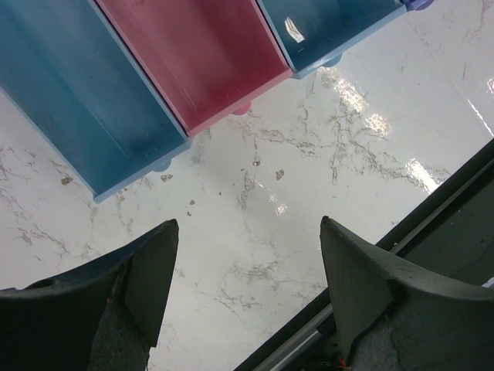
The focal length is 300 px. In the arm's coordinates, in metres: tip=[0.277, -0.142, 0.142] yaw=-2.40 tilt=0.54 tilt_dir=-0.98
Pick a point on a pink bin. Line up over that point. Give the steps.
Pink bin: at (210, 54)
Going straight down, the gripper lands at: (236, 158)
Error right in the image ≈ -0.020 m
Error up in the image ≈ 0.086 m
Image right, in the arm's axes = (cos(yaw), sin(yaw)) = (cos(-2.40), sin(-2.40)) = (-0.737, -0.675)
Image up, in the arm's axes = (-sin(yaw), cos(yaw)) = (0.675, -0.737)
Move = error right × image right + error up × image up = -0.020 × (-0.737, -0.675) + 0.086 × (0.675, -0.737) = (0.073, -0.050) m
Goal = tip + move = (0.277, -0.142) + (0.073, -0.050) = (0.350, -0.192) m
Distance to move = √(0.073² + (-0.050)²) = 0.088 m
Lined up to begin with (within 0.02 m)? 0.088 ≥ 0.02, so no
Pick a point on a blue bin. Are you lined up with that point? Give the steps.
Blue bin: at (69, 73)
Going straight down, the gripper lands at: (236, 158)
Error right in the image ≈ -0.128 m
Error up in the image ≈ 0.073 m
Image right, in the arm's axes = (cos(yaw), sin(yaw)) = (cos(-2.40), sin(-2.40)) = (-0.737, -0.675)
Image up, in the arm's axes = (-sin(yaw), cos(yaw)) = (0.675, -0.737)
Move = error right × image right + error up × image up = -0.128 × (-0.737, -0.675) + 0.073 × (0.675, -0.737) = (0.144, 0.033) m
Goal = tip + move = (0.277, -0.142) + (0.144, 0.033) = (0.421, -0.109) m
Distance to move = √(0.144² + 0.033²) = 0.148 m
Lined up (within 0.02 m)? 0.148 ≥ 0.02, so no
